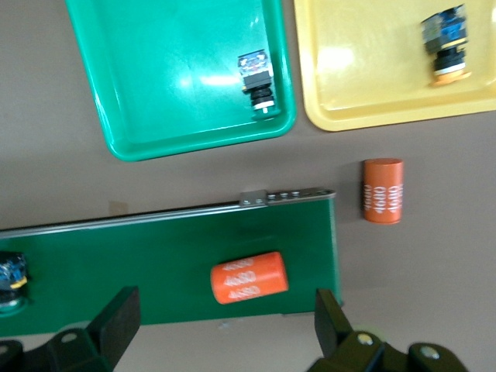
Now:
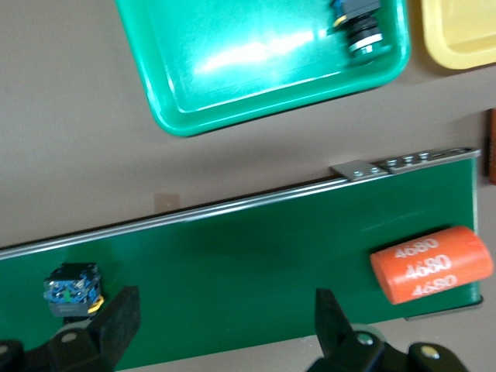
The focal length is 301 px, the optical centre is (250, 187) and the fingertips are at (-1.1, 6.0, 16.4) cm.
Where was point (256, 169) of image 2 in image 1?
[187, 189]
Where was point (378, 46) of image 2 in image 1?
[271, 109]
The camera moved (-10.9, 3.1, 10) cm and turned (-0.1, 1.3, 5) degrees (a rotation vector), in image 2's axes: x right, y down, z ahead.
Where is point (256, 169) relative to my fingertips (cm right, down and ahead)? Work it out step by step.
Same point in image 1: (187, 189)
Lens distortion: small
Corrected for the turn = (187, 189) rotated by (0.1, -1.3, -5) degrees = (180, 194)
Parallax in x = 180 − 256 = -76 px
Pixels from centre = 180 − 250 = -70 px
Depth = (focal length × move right − pixels from centre × move ahead) / parallax = (301 × (-10.9) − (-70) × 10) / (-76) = (-3280.9 − (-700)) / (-76) = -2580.9 / (-76) = 34.0 cm
Right of the camera = (x − centre x) × depth / focal length = (256 − 250) × 34.0 / 301 = 0.7 cm
Down from the camera = (y − centre y) × depth / focal length = (169 − 187) × 34.0 / 301 = -2.0 cm
From the fingertips = (right, down, depth) − fingertips = (0.7, -2.0, 34.0) − (-1.1, 6.0, 16.4) = (1.8, -8.0, 17.6) cm
Between the fingers? no
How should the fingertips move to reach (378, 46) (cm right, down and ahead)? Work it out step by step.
Same point in image 1: (271, 109)
Lens distortion: small
Corrected for the turn = (271, 109) rotated by (0.1, -1.3, -5) degrees = (257, 107)
Parallax in x = 257 − 378 = -121 px
Pixels from centre = 257 − 250 = 7 px
Depth = (focal length × move right − pixels from centre × move ahead) / parallax = (301 × (-10.9) − 7 × 10) / (-121) = (-3280.9 − 70) / (-121) = -3350.9 / (-121) = 27.7 cm
Right of the camera ≈ 12.0 cm
Down from the camera ≈ -13.1 cm
From the fingertips = (right, down, depth) − fingertips = (12.0, -13.1, 27.7) − (-1.1, 6.0, 16.4) = (13.1, -19.1, 11.3) cm
Between the fingers? no
